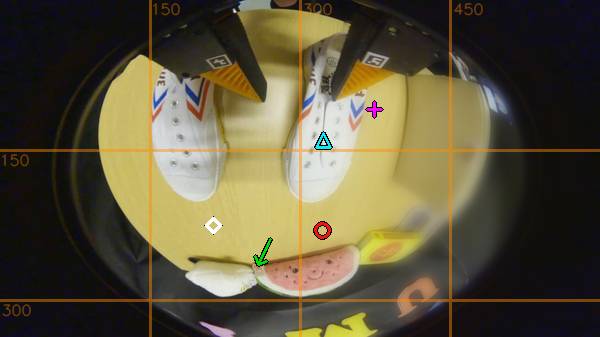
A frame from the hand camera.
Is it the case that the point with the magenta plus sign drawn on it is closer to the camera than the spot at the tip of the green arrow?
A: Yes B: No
A
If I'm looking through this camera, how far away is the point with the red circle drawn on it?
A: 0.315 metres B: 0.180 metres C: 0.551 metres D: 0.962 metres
A
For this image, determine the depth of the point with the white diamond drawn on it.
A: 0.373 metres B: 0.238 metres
B
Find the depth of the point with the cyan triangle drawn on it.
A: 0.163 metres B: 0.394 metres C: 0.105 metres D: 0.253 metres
A
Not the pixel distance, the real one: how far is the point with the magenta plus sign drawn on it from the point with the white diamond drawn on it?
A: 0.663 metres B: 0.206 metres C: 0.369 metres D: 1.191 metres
C
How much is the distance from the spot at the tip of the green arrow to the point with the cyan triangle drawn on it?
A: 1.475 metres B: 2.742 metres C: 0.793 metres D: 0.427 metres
D
